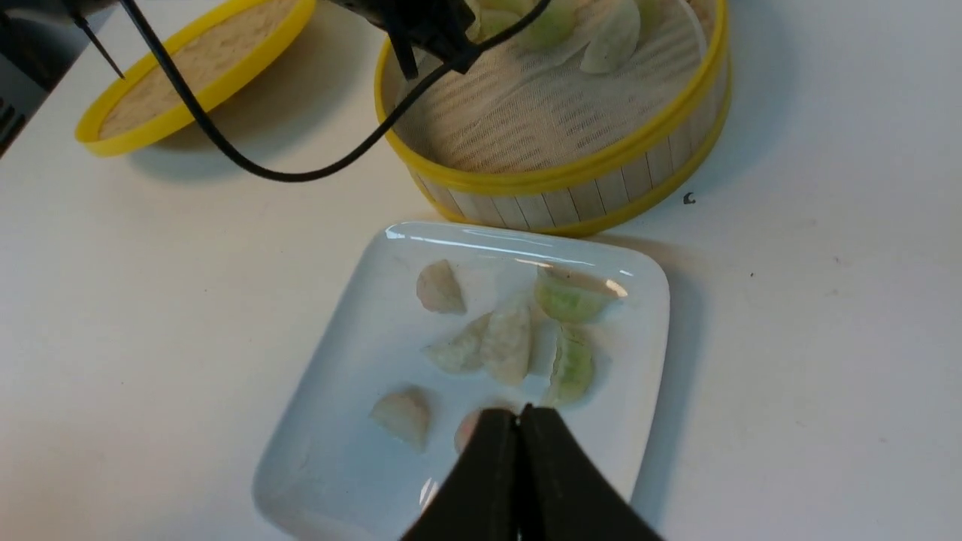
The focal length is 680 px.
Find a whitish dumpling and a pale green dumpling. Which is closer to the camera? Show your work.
Whitish dumpling: pixel (439, 290), depth: about 49.3 cm
Pale green dumpling: pixel (573, 370), depth: about 42.5 cm
Compare the depths: 42.5 < 49.3
Closer to the camera: pale green dumpling
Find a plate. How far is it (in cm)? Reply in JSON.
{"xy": [346, 483], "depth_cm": 45.0}
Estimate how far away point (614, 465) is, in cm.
39.8
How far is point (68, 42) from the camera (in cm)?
99.2
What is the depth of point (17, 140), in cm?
80.6
